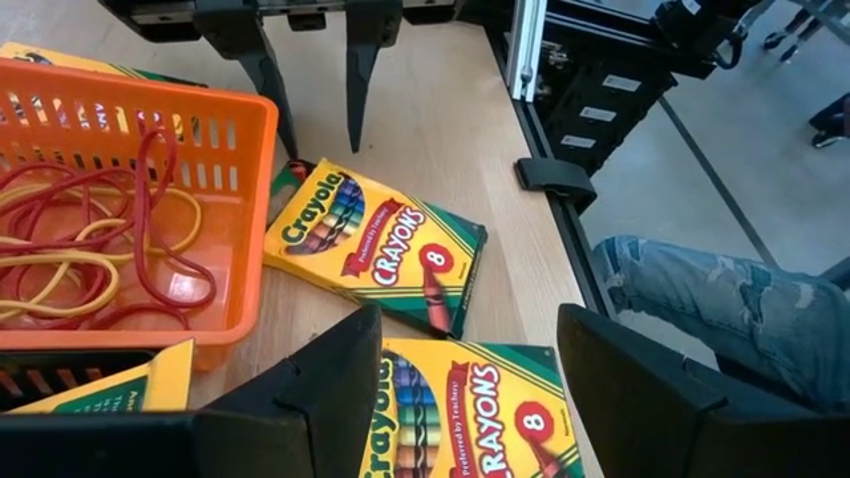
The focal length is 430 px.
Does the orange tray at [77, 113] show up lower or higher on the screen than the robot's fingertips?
The orange tray at [77, 113] is higher in the picture.
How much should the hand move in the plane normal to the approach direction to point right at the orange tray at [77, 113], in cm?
To center the orange tray at [77, 113] on the tool axis, the gripper moves 15.2 centimetres to the left and 4.6 centimetres up.
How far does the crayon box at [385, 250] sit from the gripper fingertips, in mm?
113 millimetres, roughly.
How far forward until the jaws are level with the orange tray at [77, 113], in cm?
About 8.2 centimetres, forward only.
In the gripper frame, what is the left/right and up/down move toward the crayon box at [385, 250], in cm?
To center the crayon box at [385, 250] on the tool axis, the gripper moves 3.2 centimetres to the left and 2.2 centimetres down.
